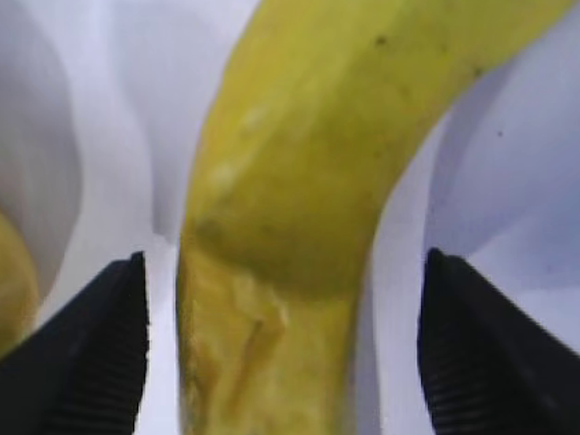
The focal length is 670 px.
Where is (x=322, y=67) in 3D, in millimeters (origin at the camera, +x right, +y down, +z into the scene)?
(4, -20, 89)

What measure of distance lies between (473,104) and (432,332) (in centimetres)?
4.1

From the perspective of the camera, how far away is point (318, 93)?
90 millimetres

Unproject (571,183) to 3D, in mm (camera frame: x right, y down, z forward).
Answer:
(52, -6, 124)

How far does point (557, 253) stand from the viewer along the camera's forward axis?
0.130 m

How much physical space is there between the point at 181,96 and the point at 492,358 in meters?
0.075

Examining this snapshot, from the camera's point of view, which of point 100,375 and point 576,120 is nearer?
point 100,375

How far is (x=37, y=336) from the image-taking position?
0.298ft

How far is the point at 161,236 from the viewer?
14.1cm

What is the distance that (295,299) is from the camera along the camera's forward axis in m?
0.102

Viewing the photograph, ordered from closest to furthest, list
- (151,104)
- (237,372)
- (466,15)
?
(466,15), (237,372), (151,104)

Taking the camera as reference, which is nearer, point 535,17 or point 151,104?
point 535,17

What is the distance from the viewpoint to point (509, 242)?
0.131m

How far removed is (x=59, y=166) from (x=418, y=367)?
0.081 metres

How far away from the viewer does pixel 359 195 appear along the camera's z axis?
0.096 metres

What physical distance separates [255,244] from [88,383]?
0.094ft

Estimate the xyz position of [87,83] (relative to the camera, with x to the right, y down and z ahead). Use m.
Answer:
(-0.040, -0.026, 0.131)

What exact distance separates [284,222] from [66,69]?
6.2 cm

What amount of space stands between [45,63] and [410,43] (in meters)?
0.078

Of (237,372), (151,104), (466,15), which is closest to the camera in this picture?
(466,15)

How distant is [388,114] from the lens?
9.1 centimetres

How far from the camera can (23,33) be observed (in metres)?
0.129

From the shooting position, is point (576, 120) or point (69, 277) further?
point (69, 277)
